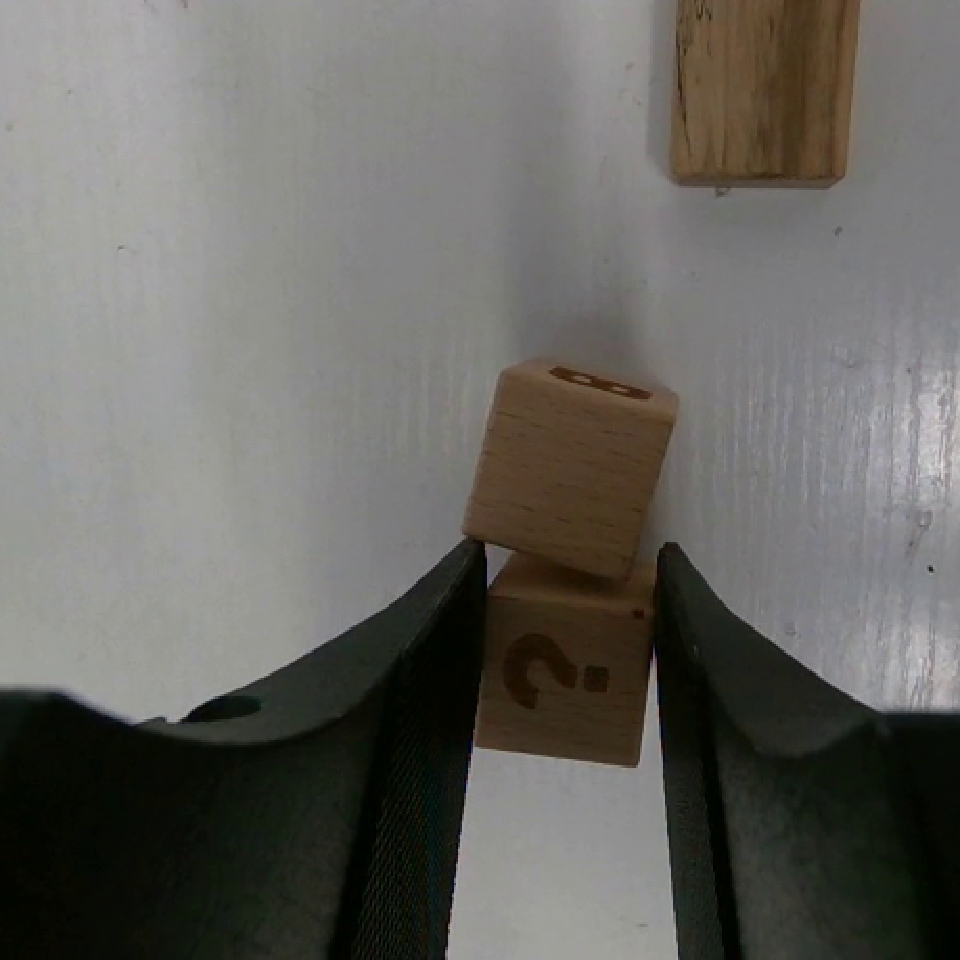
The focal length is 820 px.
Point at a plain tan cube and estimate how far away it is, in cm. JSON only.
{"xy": [576, 438], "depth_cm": 13.6}
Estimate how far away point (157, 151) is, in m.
0.16
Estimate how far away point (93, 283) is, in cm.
16.9
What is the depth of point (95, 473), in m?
0.18
